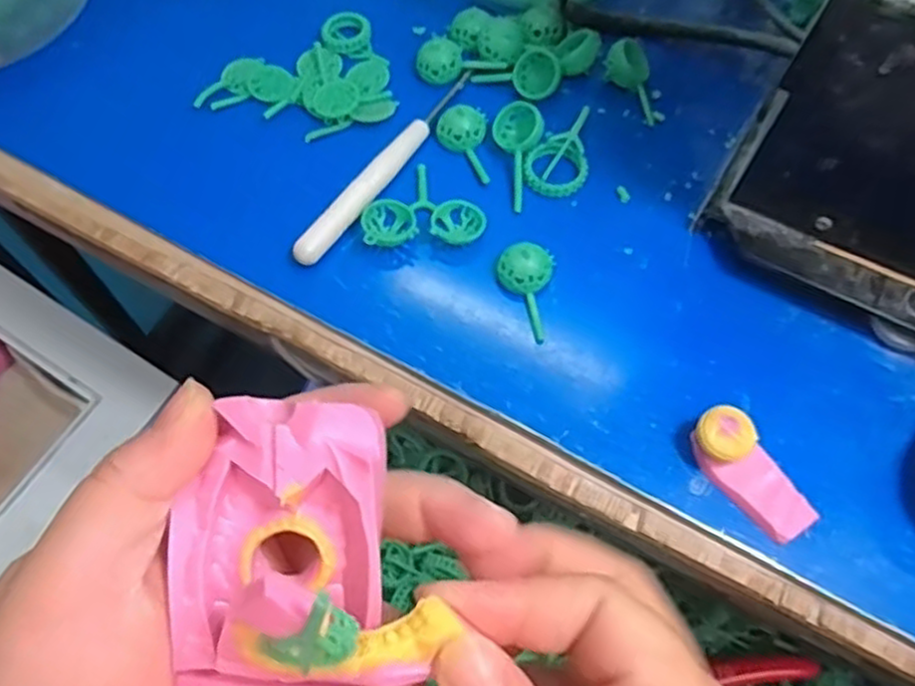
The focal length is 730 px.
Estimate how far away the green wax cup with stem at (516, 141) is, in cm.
29.7
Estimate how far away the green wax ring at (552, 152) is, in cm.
30.1
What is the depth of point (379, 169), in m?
0.299
